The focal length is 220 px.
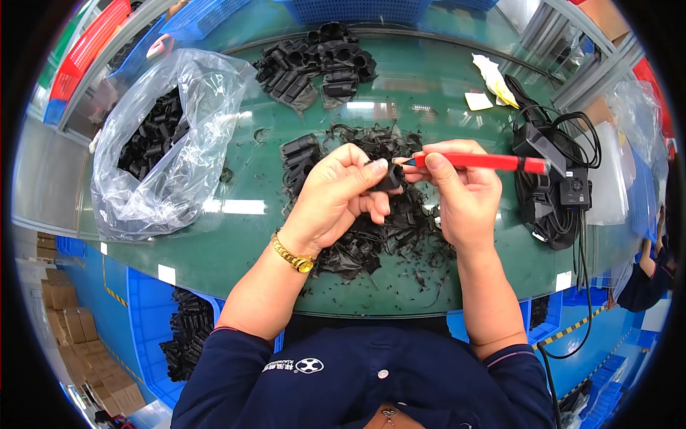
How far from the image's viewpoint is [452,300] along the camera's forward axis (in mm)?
301

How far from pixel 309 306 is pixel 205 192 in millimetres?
283

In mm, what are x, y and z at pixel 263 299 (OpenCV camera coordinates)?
(-103, 111, 239)

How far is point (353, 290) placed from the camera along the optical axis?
31.6cm

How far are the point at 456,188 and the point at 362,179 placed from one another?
0.09 metres

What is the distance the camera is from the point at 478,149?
17.3 cm

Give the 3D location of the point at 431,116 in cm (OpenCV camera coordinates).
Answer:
(29.2, -32.4, 68.5)

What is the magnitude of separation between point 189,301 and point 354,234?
0.77m

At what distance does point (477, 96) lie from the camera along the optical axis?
35.3 cm

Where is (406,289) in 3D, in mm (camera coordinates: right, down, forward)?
(88, 123, 311)

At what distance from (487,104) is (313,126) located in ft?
1.15

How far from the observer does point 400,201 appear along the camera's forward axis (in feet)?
1.06

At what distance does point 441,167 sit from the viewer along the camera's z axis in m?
0.19

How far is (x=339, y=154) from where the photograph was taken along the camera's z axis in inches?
9.46

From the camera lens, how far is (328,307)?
313mm

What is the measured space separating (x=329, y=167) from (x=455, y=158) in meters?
0.13

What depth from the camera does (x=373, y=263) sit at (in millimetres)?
312
